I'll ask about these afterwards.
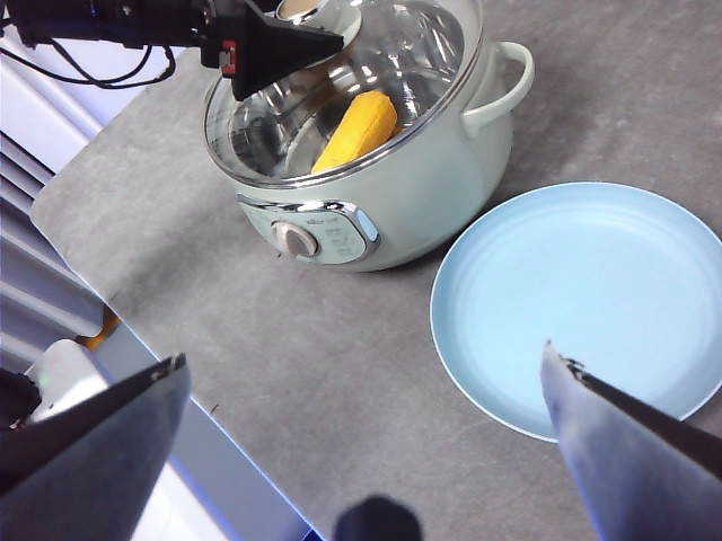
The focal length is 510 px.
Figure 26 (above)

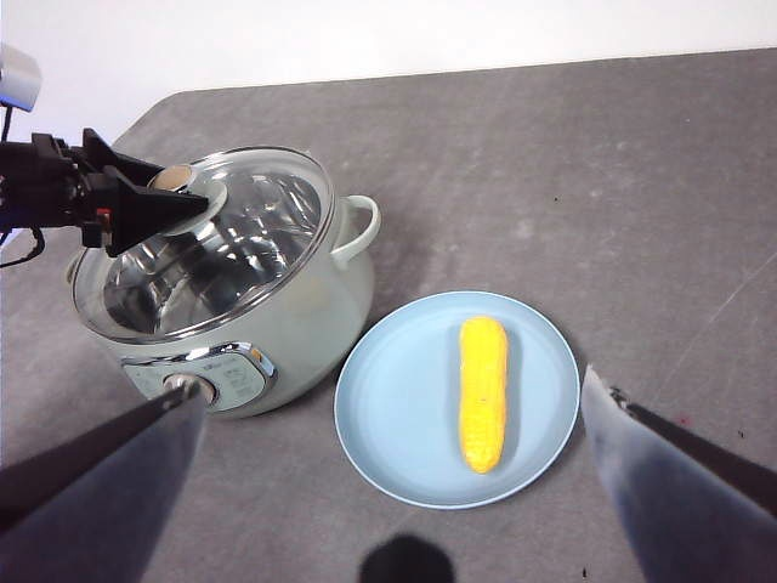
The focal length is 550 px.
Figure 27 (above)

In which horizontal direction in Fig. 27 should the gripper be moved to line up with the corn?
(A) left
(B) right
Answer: B
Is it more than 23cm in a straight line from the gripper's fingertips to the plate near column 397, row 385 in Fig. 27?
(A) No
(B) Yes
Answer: B
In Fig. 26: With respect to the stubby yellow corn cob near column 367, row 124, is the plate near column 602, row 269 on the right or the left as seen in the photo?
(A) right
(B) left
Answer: A
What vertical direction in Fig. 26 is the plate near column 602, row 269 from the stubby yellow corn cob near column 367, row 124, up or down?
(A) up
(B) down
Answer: B
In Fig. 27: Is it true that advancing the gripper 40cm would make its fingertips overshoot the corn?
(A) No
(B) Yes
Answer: B
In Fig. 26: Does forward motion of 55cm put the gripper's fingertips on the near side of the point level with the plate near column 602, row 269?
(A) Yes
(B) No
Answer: B
